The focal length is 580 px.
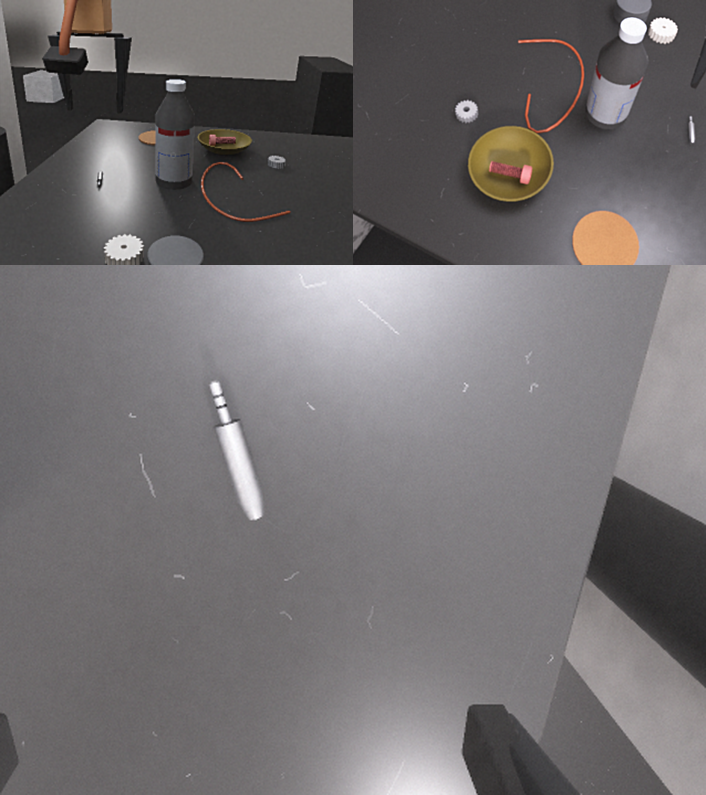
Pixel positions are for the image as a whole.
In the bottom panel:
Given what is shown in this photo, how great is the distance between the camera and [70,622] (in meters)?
0.22

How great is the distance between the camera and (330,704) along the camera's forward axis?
0.812 feet

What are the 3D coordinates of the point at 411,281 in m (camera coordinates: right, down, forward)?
(0.018, -0.079, 0.191)

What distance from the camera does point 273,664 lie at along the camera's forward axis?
0.24 metres

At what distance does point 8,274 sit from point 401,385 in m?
0.13

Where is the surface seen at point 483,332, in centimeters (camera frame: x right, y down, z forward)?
(4.2, -6.5, 19.9)

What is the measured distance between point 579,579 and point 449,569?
0.173 ft

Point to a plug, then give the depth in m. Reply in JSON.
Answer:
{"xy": [238, 457], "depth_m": 0.196}

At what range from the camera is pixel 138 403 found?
19.5cm

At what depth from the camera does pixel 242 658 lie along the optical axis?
235mm

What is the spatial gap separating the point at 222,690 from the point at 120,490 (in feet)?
0.31

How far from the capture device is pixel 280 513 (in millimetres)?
214

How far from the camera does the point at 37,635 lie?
0.22 meters

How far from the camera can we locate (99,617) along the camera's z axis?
0.728 ft
